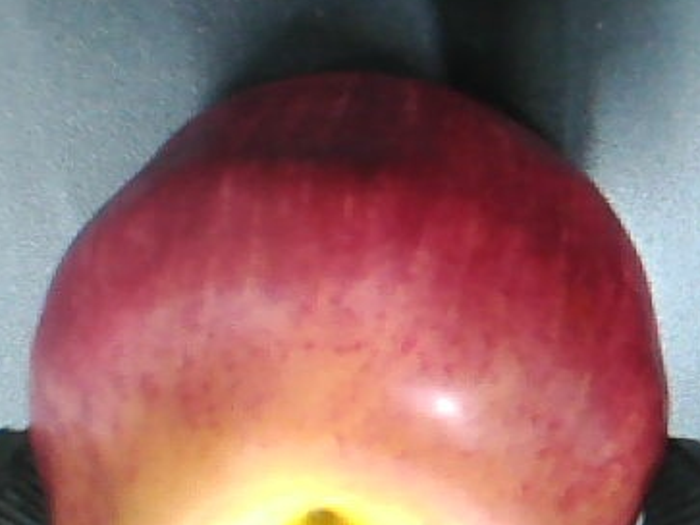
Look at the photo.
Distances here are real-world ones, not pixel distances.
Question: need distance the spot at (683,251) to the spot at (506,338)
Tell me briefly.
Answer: About 3.1 inches, straight-line.

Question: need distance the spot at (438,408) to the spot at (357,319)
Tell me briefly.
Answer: About 0.4 inches, straight-line.

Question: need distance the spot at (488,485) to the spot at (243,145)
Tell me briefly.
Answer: About 1.8 inches, straight-line.

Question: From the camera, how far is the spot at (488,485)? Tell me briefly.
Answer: Approximately 3.5 inches.

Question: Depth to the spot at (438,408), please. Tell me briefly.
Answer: Approximately 3.4 inches.

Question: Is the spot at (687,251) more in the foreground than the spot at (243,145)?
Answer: No

